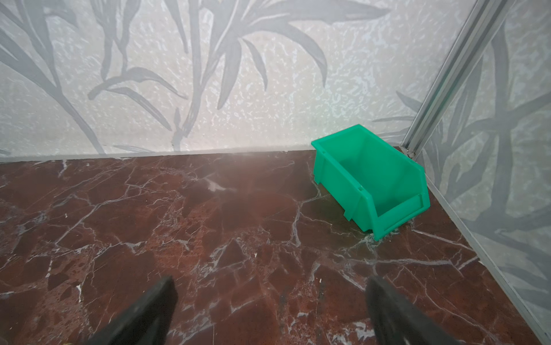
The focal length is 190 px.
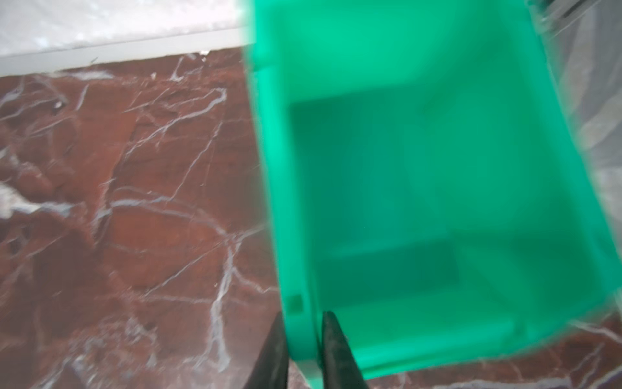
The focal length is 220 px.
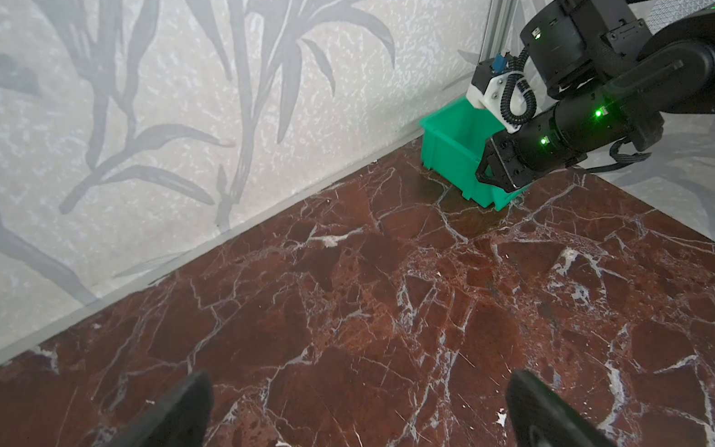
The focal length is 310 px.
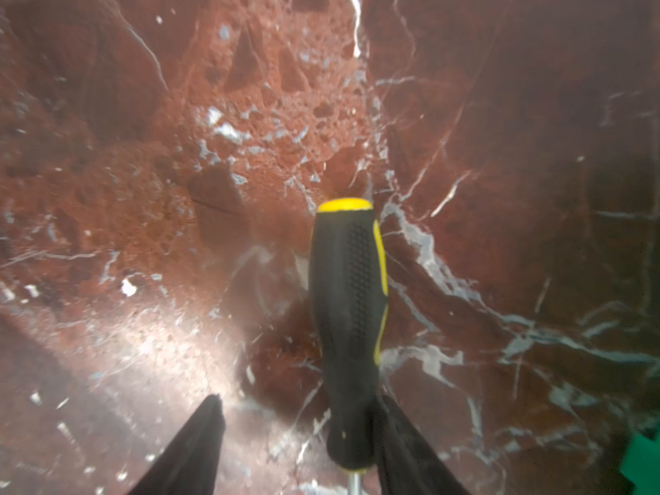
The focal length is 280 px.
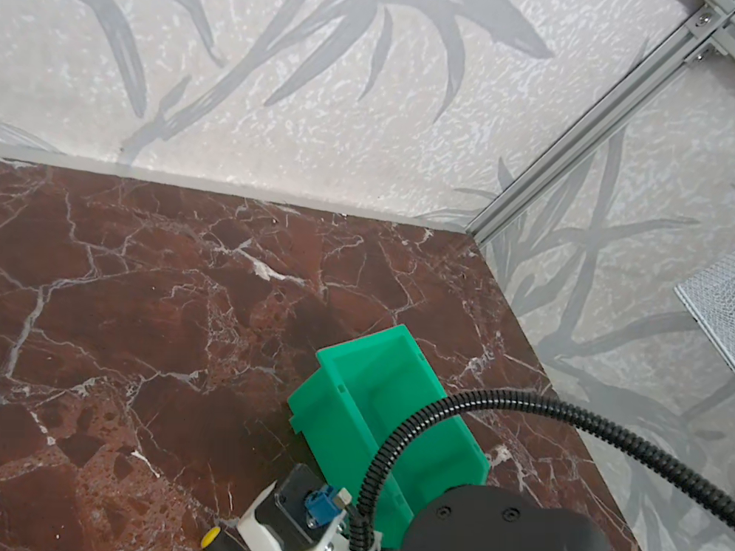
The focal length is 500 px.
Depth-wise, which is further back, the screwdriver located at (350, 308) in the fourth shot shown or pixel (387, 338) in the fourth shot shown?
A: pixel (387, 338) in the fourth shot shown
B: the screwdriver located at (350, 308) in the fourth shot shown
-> A
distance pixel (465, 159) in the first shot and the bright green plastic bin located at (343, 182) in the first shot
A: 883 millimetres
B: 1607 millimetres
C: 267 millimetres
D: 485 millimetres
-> C
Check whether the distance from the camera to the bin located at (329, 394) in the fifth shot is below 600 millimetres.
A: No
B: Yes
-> B
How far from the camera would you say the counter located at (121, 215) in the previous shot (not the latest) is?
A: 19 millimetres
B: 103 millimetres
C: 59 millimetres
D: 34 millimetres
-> B
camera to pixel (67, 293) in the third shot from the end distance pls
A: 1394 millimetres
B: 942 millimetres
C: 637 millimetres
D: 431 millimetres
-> D
